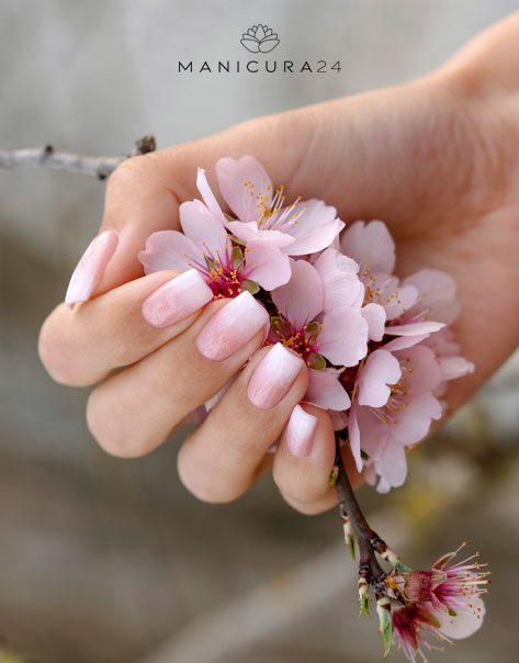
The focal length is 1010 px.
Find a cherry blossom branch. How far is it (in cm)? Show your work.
Position in the image: (359, 528)
Opposite edges: (336, 438), (382, 595)
Size in pixels = √((382 - 336)² + (595 - 438)²) = 164 px
Real size ≈ 3.5 cm
Distance from the camera = focal length × real size / size in pixels = 1010 × 3.5 / 164 = 21.6 cm
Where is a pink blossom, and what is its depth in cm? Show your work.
Position in the image: (322, 324)
Opposite edges: (323, 254), (331, 408)
Size in pixels = √((331 - 323)² + (408 - 254)²) = 154 px
Real size ≈ 3.5 cm
Distance from the camera = focal length × real size / size in pixels = 1010 × 3.5 / 154 = 23.0 cm
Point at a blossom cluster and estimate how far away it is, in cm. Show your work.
Position in the image: (327, 307)
Opposite edges: (199, 179), (439, 416)
Size in pixels = √((439 - 199)² + (416 - 179)²) = 337 px
Real size ≈ 7.8 cm
Distance from the camera = focal length × real size / size in pixels = 1010 × 7.8 / 337 = 23.4 cm
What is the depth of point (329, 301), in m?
0.228
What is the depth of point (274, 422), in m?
0.235
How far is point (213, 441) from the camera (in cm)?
24.9
